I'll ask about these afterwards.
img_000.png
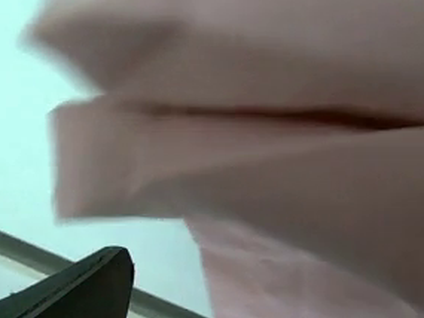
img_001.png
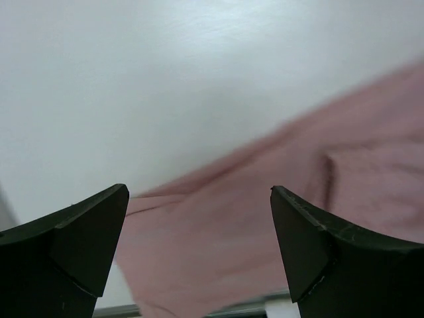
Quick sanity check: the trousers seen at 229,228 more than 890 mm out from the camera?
no
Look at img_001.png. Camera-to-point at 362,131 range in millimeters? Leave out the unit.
315
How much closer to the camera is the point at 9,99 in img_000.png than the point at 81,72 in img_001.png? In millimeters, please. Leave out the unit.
124
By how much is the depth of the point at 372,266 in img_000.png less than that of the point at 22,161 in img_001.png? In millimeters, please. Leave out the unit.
292
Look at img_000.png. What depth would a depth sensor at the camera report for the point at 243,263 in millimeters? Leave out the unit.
180
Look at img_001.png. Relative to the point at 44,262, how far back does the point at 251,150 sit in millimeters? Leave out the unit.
266
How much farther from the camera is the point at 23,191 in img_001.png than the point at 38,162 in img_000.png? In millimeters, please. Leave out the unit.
167
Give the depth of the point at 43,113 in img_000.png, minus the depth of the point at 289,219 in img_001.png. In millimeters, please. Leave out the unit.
92
